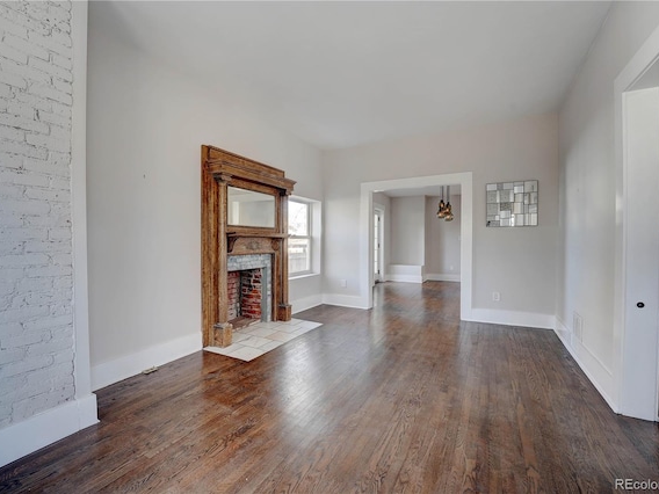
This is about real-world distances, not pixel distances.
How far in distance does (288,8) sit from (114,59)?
1.51 m

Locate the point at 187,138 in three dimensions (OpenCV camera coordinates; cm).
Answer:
(-146, -111, 311)

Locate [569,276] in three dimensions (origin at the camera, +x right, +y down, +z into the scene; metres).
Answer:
(2.62, 0.32, 3.49)

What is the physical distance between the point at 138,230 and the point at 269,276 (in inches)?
77.1

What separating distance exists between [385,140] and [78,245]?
175 inches

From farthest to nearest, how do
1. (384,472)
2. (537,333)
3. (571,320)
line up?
(537,333) → (571,320) → (384,472)

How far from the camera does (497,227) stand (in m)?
4.39

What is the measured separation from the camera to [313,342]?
3521mm

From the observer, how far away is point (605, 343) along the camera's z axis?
2388 mm

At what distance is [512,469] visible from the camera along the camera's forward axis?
1.57 metres

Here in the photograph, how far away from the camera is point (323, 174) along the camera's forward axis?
225 inches

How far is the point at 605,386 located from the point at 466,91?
3.01 m

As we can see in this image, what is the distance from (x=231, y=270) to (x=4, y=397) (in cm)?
216

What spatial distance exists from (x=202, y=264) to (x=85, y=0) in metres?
2.23

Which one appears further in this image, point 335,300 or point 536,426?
point 335,300

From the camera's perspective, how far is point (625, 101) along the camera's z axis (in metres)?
2.06

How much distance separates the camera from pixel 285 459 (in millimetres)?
1601

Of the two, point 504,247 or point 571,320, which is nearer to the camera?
point 571,320

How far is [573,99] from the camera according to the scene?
3334mm

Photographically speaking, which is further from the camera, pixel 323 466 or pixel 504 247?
pixel 504 247

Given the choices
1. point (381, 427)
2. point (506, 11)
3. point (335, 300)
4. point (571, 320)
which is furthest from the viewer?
point (335, 300)

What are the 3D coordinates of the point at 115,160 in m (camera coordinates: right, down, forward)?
(-1.78, -0.71, 2.49)

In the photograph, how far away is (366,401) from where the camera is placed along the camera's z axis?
7.32 ft
